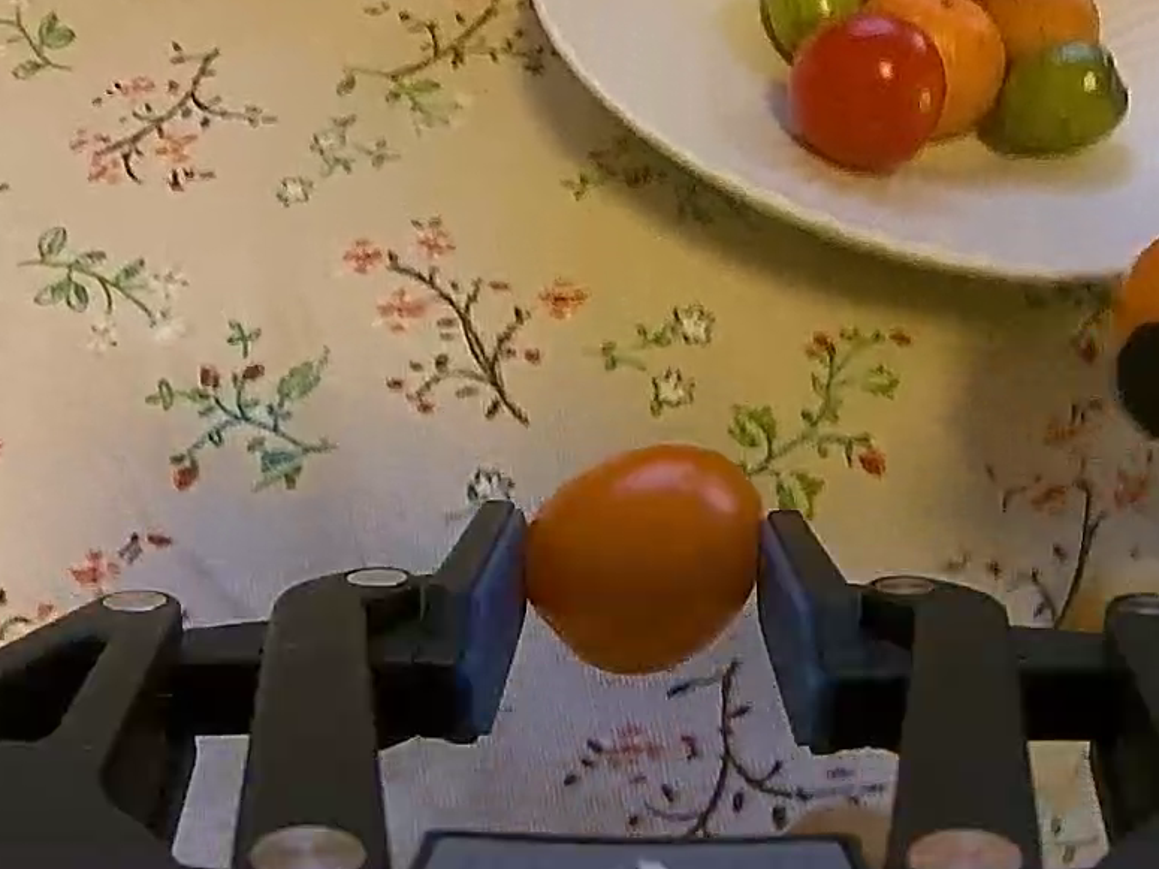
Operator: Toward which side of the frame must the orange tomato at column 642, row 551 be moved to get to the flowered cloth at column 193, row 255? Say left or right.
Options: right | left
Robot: left
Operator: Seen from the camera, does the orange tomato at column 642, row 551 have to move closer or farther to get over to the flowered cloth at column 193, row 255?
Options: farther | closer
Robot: farther
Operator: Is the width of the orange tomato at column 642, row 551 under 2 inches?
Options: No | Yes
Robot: Yes
